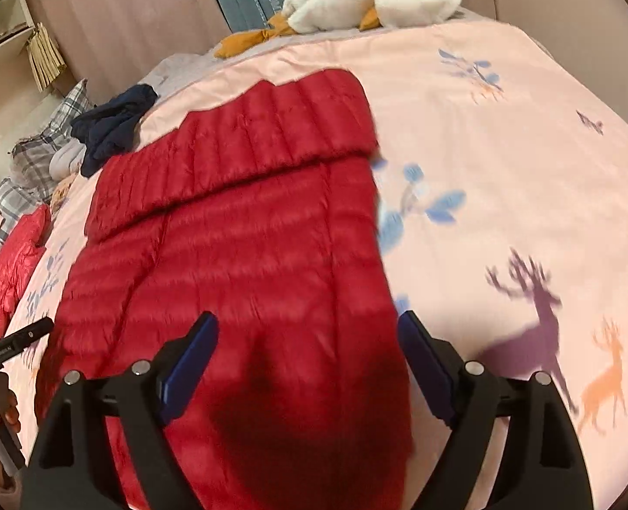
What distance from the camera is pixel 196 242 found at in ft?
0.679

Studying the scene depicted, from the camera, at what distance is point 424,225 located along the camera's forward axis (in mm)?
182

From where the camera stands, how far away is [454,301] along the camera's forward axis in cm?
14.4

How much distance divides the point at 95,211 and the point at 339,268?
36.1 cm

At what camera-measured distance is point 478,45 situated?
13.85 inches

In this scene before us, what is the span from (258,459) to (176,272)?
149mm

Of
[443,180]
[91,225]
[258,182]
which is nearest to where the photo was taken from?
[443,180]

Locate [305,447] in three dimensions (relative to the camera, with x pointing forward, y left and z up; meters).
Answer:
(0.105, 0.003, -0.094)

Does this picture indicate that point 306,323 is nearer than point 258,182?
Yes

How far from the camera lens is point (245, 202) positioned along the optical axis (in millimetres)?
217

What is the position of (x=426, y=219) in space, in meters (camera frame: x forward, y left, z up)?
(0.184, -0.084, 0.026)

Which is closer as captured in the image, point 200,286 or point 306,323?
point 306,323

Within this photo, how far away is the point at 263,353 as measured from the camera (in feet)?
0.458

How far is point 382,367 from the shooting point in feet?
0.399

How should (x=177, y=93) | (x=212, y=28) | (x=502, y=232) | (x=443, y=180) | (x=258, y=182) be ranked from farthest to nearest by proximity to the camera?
(x=212, y=28), (x=177, y=93), (x=258, y=182), (x=443, y=180), (x=502, y=232)

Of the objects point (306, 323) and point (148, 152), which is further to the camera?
point (148, 152)

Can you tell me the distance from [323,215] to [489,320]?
0.131 metres

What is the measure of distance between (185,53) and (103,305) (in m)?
1.410

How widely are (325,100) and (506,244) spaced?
212 mm

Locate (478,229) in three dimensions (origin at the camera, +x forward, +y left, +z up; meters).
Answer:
(0.165, -0.119, 0.017)

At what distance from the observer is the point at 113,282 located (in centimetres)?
20.4

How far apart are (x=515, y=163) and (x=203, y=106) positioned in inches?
23.99

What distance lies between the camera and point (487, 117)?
0.764 ft
